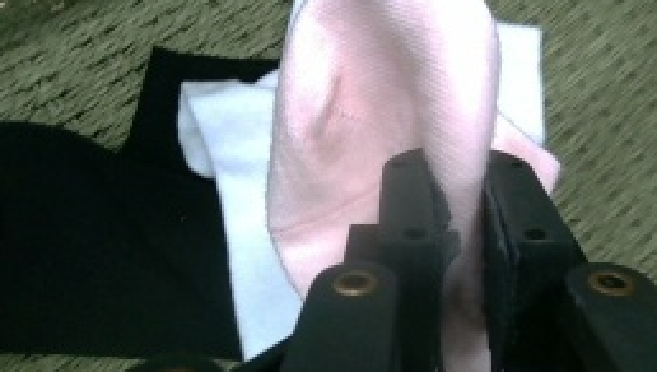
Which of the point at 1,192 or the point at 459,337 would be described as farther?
the point at 1,192

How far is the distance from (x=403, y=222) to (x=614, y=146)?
217mm

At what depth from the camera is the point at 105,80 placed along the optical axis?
234mm

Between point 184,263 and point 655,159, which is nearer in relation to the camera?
point 184,263

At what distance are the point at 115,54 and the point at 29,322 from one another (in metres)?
0.106

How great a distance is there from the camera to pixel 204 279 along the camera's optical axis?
20.3 cm

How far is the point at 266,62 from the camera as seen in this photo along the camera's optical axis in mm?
238

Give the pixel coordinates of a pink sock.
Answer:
(380, 98)

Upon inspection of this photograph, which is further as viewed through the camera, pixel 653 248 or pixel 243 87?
pixel 653 248

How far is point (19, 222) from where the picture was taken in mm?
208

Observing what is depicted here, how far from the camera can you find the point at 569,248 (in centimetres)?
7.6

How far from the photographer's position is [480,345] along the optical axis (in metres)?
0.100

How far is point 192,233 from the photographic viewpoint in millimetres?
204

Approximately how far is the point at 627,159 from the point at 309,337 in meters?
0.244

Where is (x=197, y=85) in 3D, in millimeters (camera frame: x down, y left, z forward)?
(-38, 48, 213)

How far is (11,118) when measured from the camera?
227 millimetres

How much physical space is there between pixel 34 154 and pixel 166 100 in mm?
48

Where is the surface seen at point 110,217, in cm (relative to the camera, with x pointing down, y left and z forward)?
(1.1, 7.6, 20.7)
